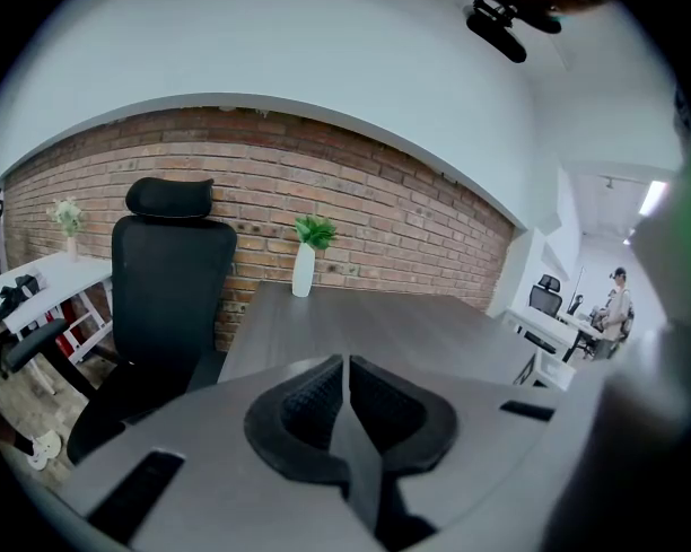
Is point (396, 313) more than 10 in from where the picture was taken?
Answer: yes
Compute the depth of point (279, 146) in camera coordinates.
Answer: About 21.2 in from the camera.
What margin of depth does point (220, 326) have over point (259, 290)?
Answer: 3.9 in more distance.
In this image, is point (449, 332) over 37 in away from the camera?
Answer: no
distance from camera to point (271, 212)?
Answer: 24.3 in or so.
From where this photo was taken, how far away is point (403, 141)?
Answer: 21.7 in, roughly.
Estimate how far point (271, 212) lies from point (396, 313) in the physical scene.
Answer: Approximately 25.2 in.
